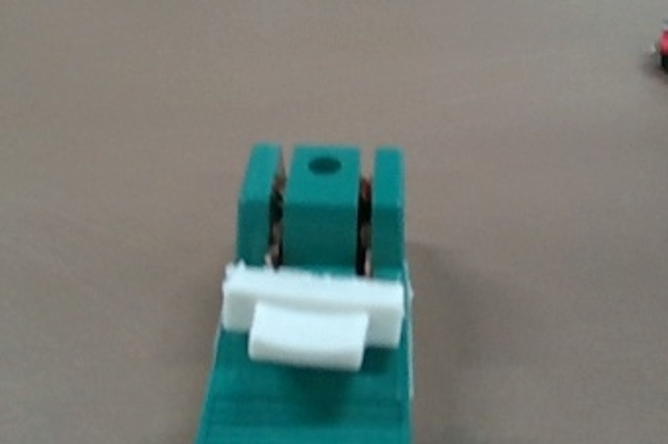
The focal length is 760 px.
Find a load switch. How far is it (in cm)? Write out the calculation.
Position in the image: (309, 401)
Edge pixels: (211, 372), (411, 372)
Size in pixels = 411 − 211 = 200 px
Actual size ≈ 4.2 cm
Distance from the camera = focal length × actual size / size in pixels = 760 × 4.2 / 200 = 16.0 cm
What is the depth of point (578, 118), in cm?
31.7
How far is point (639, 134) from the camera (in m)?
0.31
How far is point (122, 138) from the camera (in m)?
0.30
